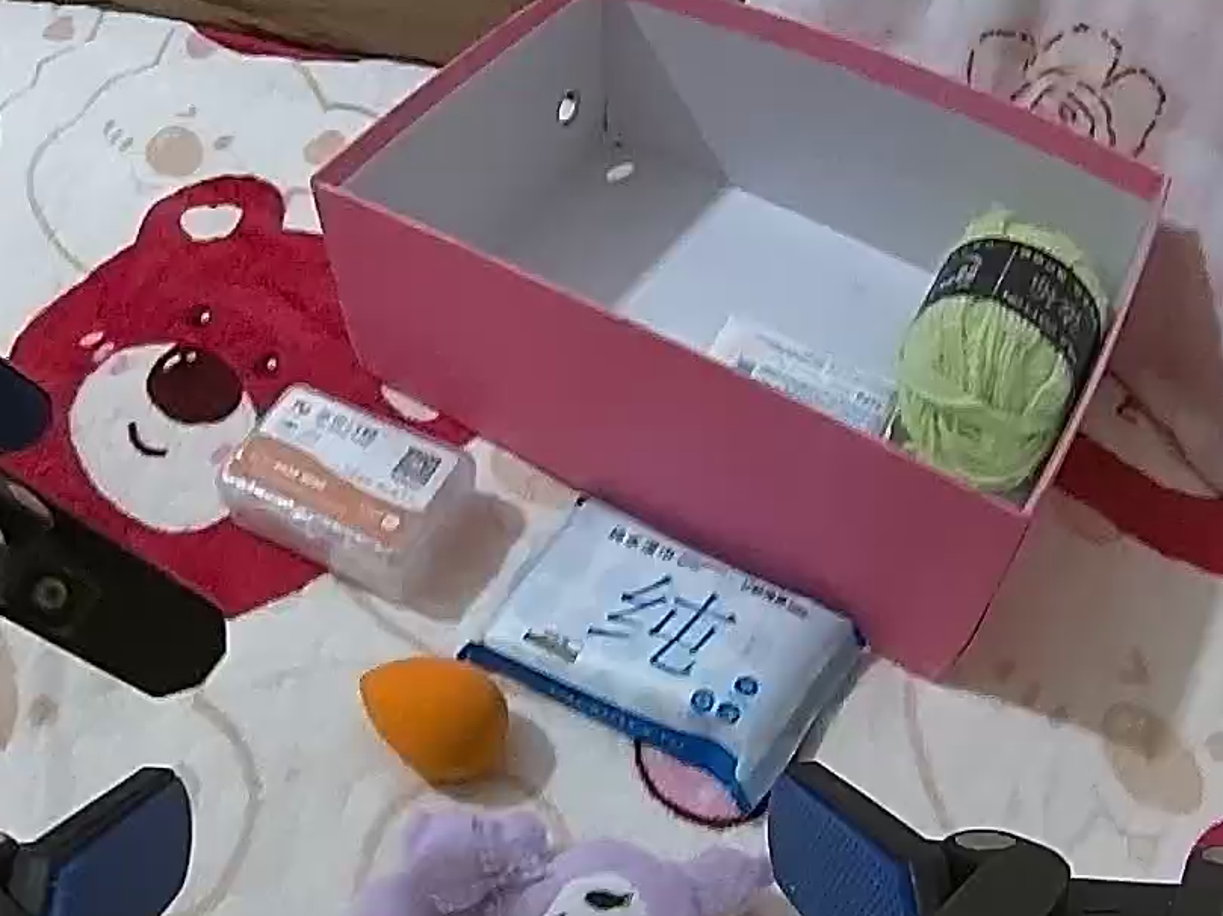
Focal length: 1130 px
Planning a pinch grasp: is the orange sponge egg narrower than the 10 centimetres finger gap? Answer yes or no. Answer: yes
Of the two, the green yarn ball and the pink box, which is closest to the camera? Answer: the green yarn ball
